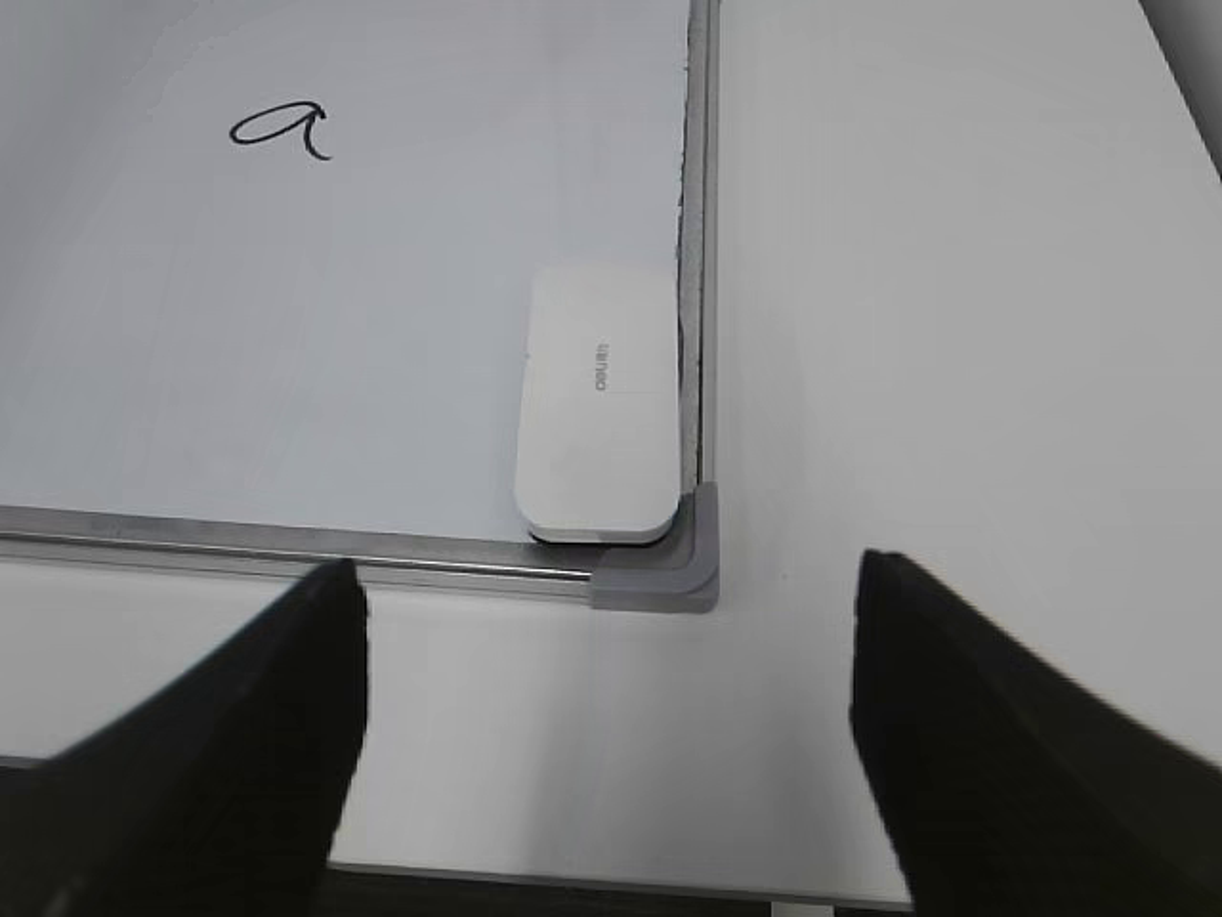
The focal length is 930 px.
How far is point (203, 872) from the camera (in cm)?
7.4
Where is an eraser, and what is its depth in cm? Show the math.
Location: (600, 402)
Endpoints: (520, 401), (678, 405)
Span in the image = √((678 - 520)² + (405 - 401)²) = 158 px
Physical span ≈ 6.1 cm
Depth = focal length · physical span / span in the image = 930 · 6.1 / 158 = 35.9 cm
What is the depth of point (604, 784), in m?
0.311
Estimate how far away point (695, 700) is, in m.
0.327
